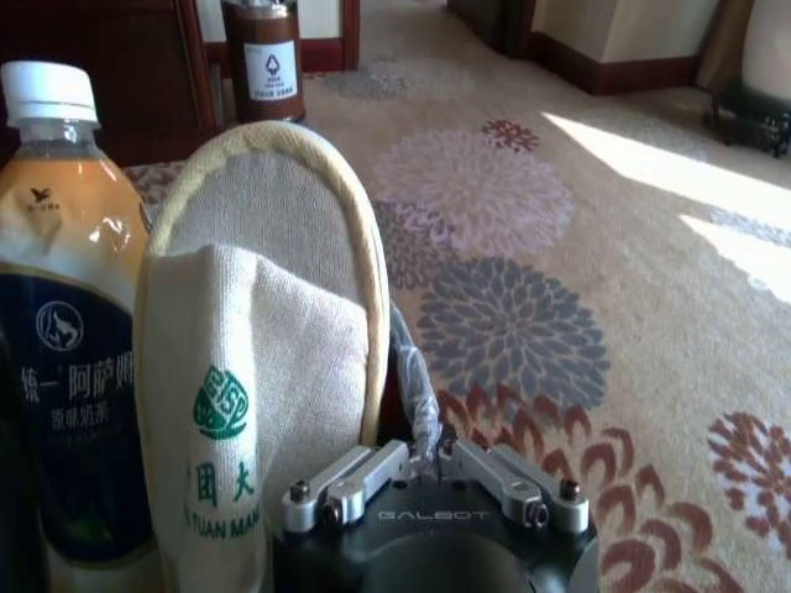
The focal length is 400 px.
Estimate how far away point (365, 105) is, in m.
1.40
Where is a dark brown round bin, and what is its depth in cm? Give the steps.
Position in the image: (262, 30)
Endpoints: (230, 62), (300, 57)
Size in the image = sqrt((300 - 230)^2 + (62 - 57)^2) = 70 px
Physical size: about 19.8 cm
Depth = focal length * physical size / size in the image = 400 * 19.8 / 70 = 113.1 cm
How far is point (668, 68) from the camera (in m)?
1.77
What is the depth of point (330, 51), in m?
1.58
